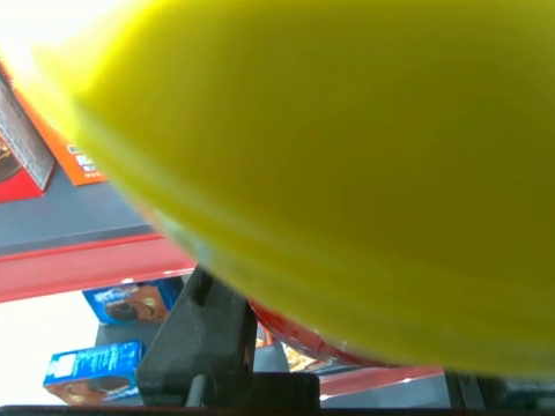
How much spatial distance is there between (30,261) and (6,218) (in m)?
0.054

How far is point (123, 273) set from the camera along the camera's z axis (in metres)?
0.308

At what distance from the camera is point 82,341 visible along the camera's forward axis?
26.82 inches

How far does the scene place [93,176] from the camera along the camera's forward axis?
34.2 cm

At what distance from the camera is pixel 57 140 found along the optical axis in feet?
1.032

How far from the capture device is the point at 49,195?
34.3cm

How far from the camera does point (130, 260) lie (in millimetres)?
304

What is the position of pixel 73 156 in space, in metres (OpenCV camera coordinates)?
(-0.166, -0.042, 0.326)

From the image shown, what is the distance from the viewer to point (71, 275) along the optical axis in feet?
1.006

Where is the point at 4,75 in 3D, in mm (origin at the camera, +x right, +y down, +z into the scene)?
(-207, -101, 306)

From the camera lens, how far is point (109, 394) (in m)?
0.599

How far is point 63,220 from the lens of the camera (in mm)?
322

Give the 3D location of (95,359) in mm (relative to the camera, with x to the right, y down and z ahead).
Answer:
(-264, 222, 573)
